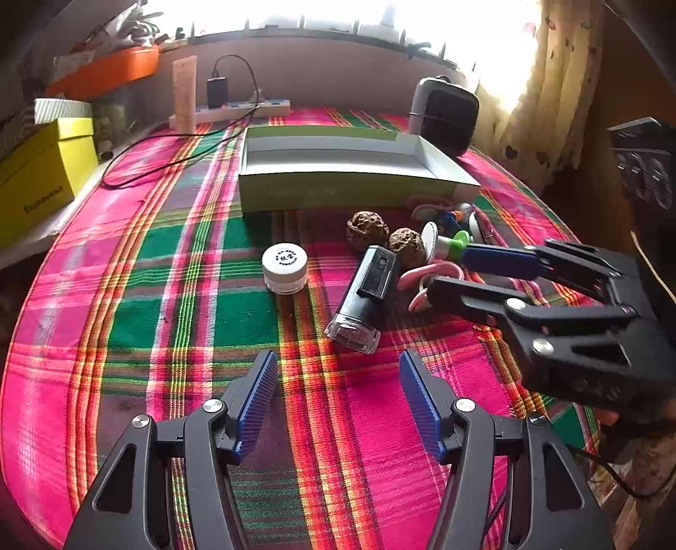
In this picture, how far from the camera is the spot at 486,257 in centimeters? Answer in a sentence. It's roughly 14.5 cm from the lens.
What margin of depth does the spot at 318,287 have over the spot at 426,465 in centimeters? Answer in a sentence. The spot at 318,287 is 6.2 cm farther back.
depth from camera for the spot at 435,384
(Unit: centimeters) Answer in a sentence. The camera is 8.7 cm from the spot at 435,384.
What's the distance to the spot at 153,411 from the camera position in centimeters? Tell me briefly. About 9.6 cm from the camera.
Looking at this photo, what's the depth of the spot at 211,389 in centimeters? Answer in a sentence. That's 11.1 cm.
